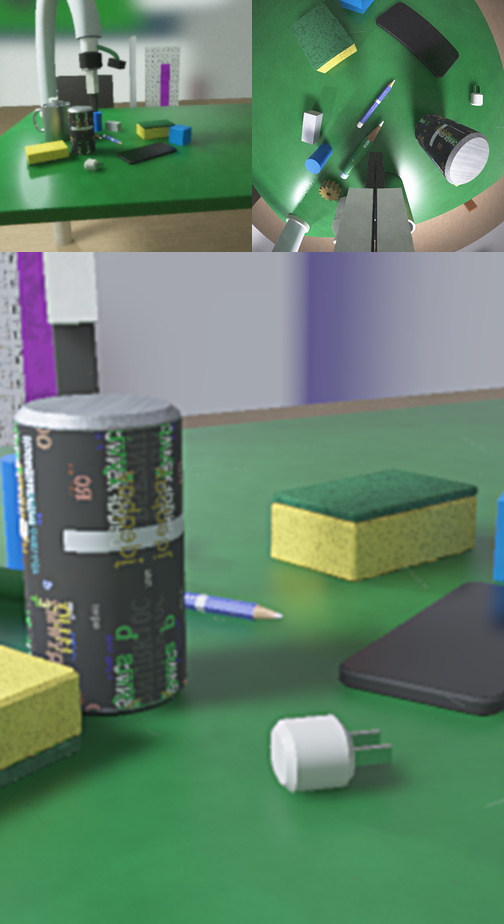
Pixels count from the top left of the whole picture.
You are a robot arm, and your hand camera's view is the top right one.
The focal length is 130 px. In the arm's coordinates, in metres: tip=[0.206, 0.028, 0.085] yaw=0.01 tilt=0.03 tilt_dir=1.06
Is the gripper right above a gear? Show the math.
Gear: pixel (330, 189)
Where the gripper would land: (375, 136)
Offset right in the image: about -0.094 m
Offset up in the image: about -0.113 m
Image right, in the arm's axes = (cos(yaw), sin(yaw)) = (cos(0.01), sin(0.01)) = (1.000, 0.010)
Image up, in the arm's axes = (-sin(yaw), cos(yaw)) = (-0.010, 1.000)
Move = offset right * image right + offset up * image up = -0.094 * (1.000, 0.010) + (-0.113) * (-0.010, 1.000) = (-0.093, -0.114) m
New position = tip + move = (0.206, 0.028) + (-0.093, -0.114) = (0.113, -0.086) m
Distance to move = sqrt((-0.093)^2 + (-0.114)^2) = 0.147 m
Lined up (within 0.02 m)? 0.147 >= 0.02, so no
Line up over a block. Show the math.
Block: pixel (311, 126)
Where the gripper would land: (375, 136)
Offset right in the image: about -0.105 m
Offset up in the image: about 0.022 m
Image right, in the arm's axes = (cos(yaw), sin(yaw)) = (cos(0.01), sin(0.01)) = (1.000, 0.010)
Image up, in the arm's axes = (-sin(yaw), cos(yaw)) = (-0.010, 1.000)
Move = offset right * image right + offset up * image up = -0.105 * (1.000, 0.010) + 0.022 * (-0.010, 1.000) = (-0.105, 0.021) m
New position = tip + move = (0.206, 0.028) + (-0.105, 0.021) = (0.101, 0.049) m
Distance to move = sqrt((-0.105)^2 + 0.021^2) = 0.107 m
Already lined up (within 0.02 m)? 0.107 >= 0.02, so no
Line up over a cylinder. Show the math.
Cylinder: pixel (318, 158)
Where the gripper would land: (375, 136)
Offset right in the image: about -0.087 m
Offset up in the image: about -0.021 m
Image right, in the arm's axes = (cos(yaw), sin(yaw)) = (cos(0.01), sin(0.01)) = (1.000, 0.010)
Image up, in the arm's axes = (-sin(yaw), cos(yaw)) = (-0.010, 1.000)
Move = offset right * image right + offset up * image up = -0.087 * (1.000, 0.010) + (-0.021) * (-0.010, 1.000) = (-0.087, -0.022) m
New position = tip + move = (0.206, 0.028) + (-0.087, -0.022) = (0.119, 0.006) m
Distance to move = sqrt((-0.087)^2 + (-0.022)^2) = 0.090 m
Already lined up (within 0.02 m)? 0.090 >= 0.02, so no
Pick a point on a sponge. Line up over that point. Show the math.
Sponge: pixel (323, 38)
Where the gripper would land: (375, 136)
Offset right in the image: about -0.076 m
Offset up in the image: about 0.158 m
Image right, in the arm's axes = (cos(yaw), sin(yaw)) = (cos(0.01), sin(0.01)) = (1.000, 0.010)
Image up, in the arm's axes = (-sin(yaw), cos(yaw)) = (-0.010, 1.000)
Move = offset right * image right + offset up * image up = -0.076 * (1.000, 0.010) + 0.158 * (-0.010, 1.000) = (-0.078, 0.157) m
New position = tip + move = (0.206, 0.028) + (-0.078, 0.157) = (0.128, 0.185) m
Distance to move = sqrt((-0.078)^2 + 0.157^2) = 0.175 m
Already lined up (within 0.02 m)? 0.175 >= 0.02, so no
